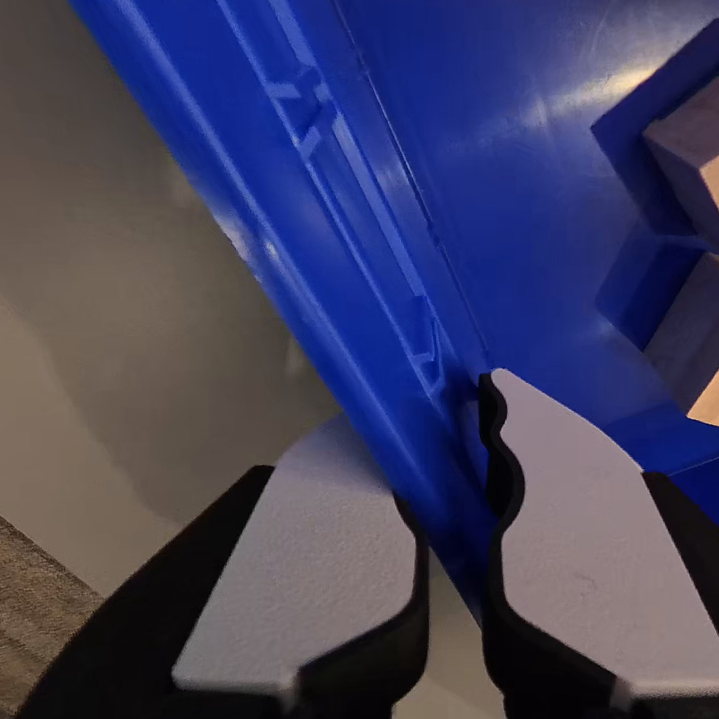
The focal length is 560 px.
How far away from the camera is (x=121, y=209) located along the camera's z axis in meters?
0.175

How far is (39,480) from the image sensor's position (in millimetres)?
226

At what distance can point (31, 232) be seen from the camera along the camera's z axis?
0.180 metres

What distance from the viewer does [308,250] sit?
0.079 metres

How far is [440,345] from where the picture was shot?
0.128 meters

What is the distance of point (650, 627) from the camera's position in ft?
0.200

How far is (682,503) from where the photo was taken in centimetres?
7.9

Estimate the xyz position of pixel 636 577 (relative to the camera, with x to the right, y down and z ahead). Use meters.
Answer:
(0.038, 0.030, 0.068)

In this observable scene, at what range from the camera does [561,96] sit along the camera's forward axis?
0.148 metres

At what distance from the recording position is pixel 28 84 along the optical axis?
16.2cm
